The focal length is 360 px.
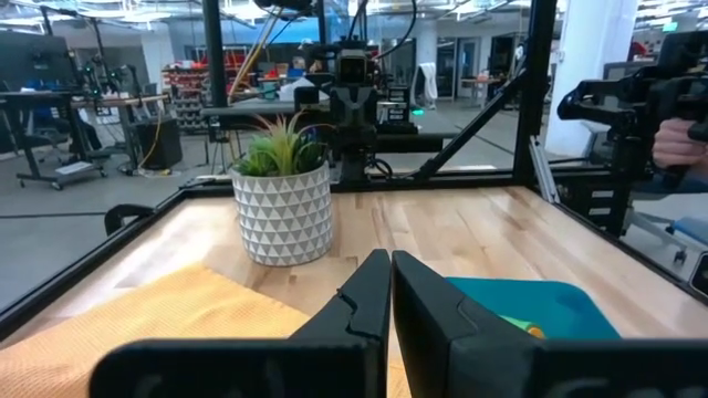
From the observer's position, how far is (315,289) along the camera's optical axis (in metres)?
0.380

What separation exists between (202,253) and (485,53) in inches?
168.60

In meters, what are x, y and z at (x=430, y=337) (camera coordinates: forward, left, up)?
(0.067, -0.014, -0.025)

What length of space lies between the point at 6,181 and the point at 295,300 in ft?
13.796

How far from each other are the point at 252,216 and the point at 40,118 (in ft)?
14.133

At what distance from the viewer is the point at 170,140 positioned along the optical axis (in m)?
3.600

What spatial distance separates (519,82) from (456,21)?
379.2cm

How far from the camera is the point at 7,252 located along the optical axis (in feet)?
6.717

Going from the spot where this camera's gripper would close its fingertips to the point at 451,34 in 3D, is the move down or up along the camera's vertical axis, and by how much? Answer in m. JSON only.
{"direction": "up", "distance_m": 1.882}

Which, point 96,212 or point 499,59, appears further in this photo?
point 499,59

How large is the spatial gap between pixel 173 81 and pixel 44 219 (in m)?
1.865

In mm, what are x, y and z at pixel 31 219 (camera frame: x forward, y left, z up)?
(2449, 2252, -116)

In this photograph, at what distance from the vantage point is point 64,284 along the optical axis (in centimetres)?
40.9

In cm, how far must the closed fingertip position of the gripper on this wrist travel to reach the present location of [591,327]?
28.3

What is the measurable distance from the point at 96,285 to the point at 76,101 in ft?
13.615

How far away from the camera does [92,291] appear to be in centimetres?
39.7

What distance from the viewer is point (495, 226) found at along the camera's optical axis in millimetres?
498

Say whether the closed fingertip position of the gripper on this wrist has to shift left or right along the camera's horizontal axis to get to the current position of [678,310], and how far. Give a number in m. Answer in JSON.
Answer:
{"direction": "right", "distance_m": 0.292}

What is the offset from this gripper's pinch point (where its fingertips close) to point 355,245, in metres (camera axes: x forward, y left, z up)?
(0.351, 0.012, -0.036)

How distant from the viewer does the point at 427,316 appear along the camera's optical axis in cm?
6.8

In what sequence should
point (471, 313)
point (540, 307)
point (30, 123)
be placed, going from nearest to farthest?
1. point (471, 313)
2. point (540, 307)
3. point (30, 123)

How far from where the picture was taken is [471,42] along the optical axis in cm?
397.8

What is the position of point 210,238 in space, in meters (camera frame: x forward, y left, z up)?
(0.499, 0.205, -0.050)

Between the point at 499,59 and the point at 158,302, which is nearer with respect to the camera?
the point at 158,302

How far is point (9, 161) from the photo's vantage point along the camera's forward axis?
3.604m

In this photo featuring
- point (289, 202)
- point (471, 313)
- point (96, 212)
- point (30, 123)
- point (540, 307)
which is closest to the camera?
point (471, 313)
